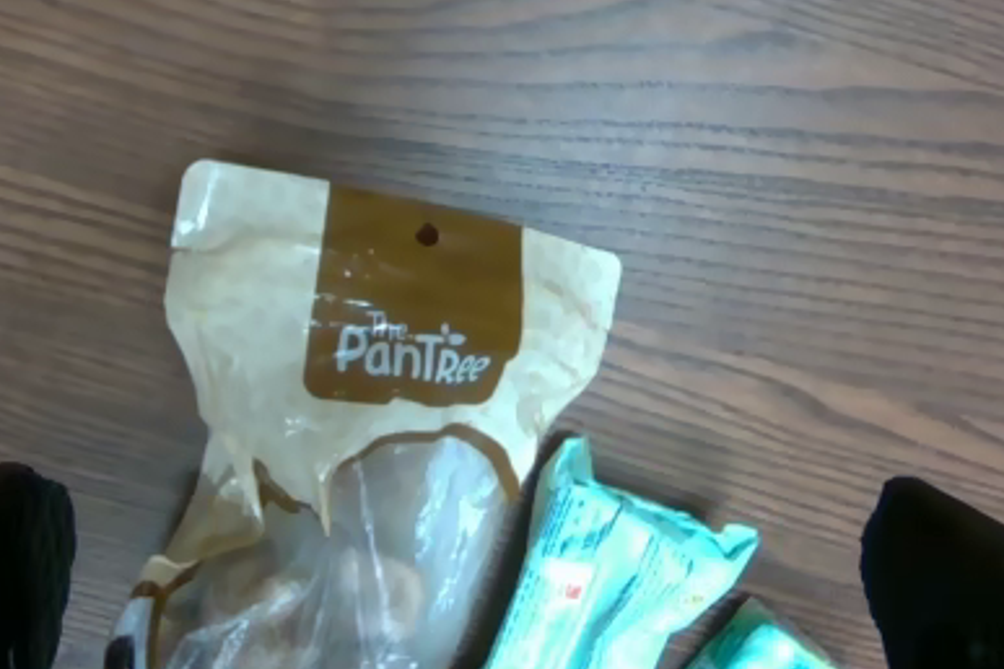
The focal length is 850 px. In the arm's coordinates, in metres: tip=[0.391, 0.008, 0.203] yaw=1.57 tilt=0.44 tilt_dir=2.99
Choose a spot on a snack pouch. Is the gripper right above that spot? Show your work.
Snack pouch: pixel (390, 322)
Going straight down, the gripper lands at: (417, 320)
Error right in the picture ≈ -0.008 m
Error up in the picture ≈ -0.001 m
Picture right, in the arm's axes = (cos(yaw), sin(yaw)) = (cos(1.57), sin(1.57)) = (0.001, 1.000)
Picture up, in the arm's axes = (-sin(yaw), cos(yaw)) = (-1.000, 0.001)
Move = error right × picture right + error up × picture up = -0.008 × (0.001, 1.000) + (-0.001) × (-1.000, 0.001) = (0.001, -0.008) m
Goal = tip + move = (0.391, 0.008) + (0.001, -0.008) = (0.392, 0.000) m
Length of the move = √(0.001² + (-0.008)²) = 0.008 m
Lined up (within 0.02 m)? 0.008 < 0.02, so yes
